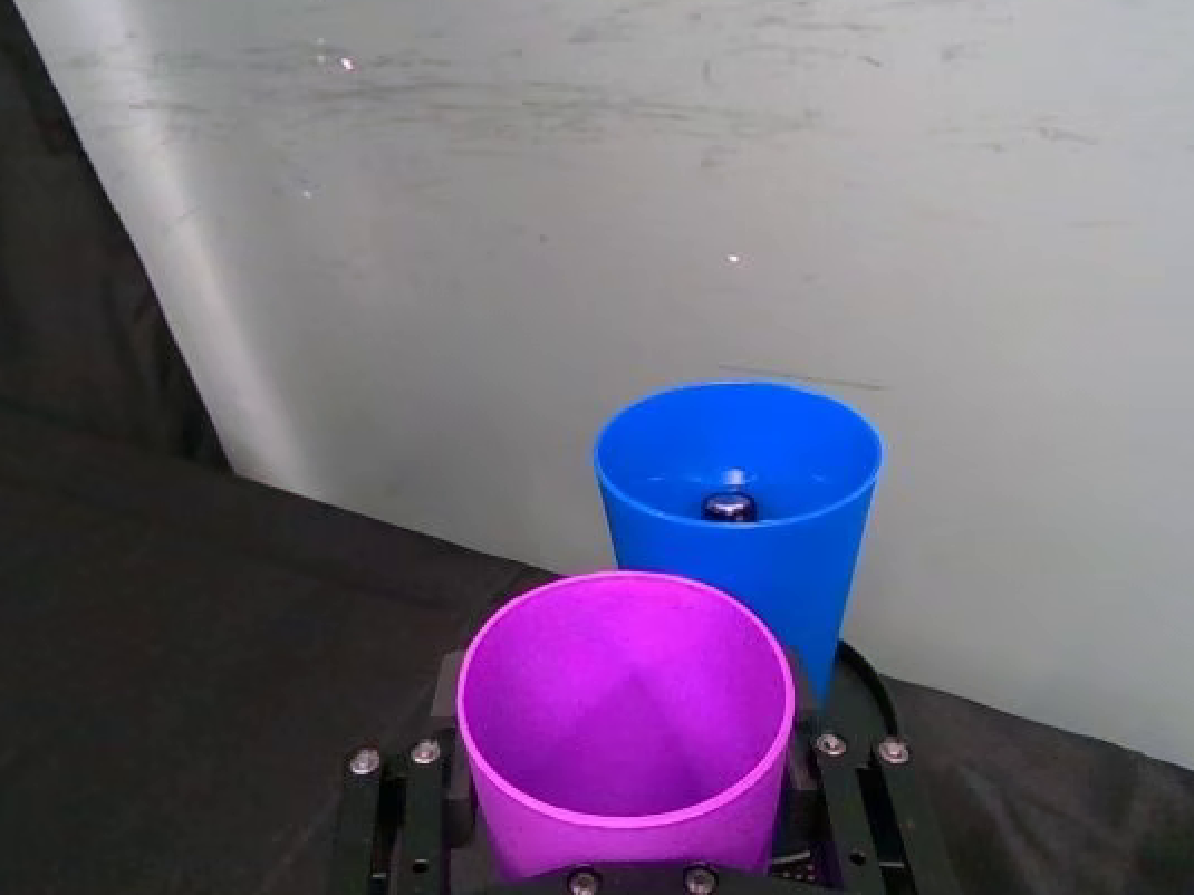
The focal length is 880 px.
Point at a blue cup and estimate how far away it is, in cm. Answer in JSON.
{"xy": [777, 445], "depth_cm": 23.8}
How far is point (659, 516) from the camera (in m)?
0.194
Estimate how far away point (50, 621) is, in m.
0.440
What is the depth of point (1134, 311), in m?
0.506
